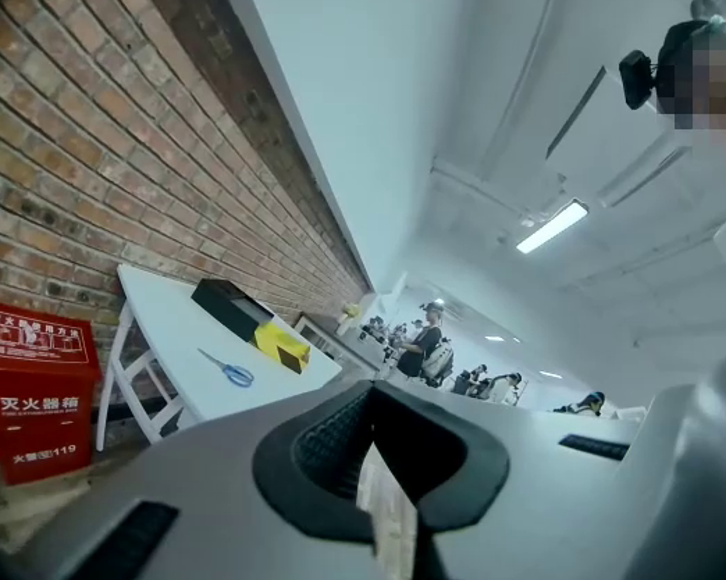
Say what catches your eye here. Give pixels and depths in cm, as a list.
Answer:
- scissors (230,369): 43.9 cm
- box (232,301): 67.4 cm

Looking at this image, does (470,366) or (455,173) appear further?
(470,366)

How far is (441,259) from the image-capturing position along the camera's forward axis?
3.565m

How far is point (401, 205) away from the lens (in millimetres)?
1959

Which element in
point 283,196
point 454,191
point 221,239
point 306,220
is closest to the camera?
point 221,239

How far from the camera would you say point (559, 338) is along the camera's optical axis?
2961mm

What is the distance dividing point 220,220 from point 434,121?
1.725 m

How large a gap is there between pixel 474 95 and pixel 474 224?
1.976 meters

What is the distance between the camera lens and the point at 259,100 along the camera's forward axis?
47.6 cm

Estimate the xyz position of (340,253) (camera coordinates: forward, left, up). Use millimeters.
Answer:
(1750, 195, 306)

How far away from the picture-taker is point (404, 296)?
185.80 inches

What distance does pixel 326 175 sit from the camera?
31.62 inches

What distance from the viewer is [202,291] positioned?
59.7 cm

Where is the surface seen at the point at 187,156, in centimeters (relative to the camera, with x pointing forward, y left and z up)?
(42.0, 49.3, 36.4)

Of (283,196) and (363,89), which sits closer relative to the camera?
(363,89)

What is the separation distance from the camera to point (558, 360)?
117.73 inches

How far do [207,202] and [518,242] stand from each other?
3.444m

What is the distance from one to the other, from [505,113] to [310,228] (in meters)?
1.986
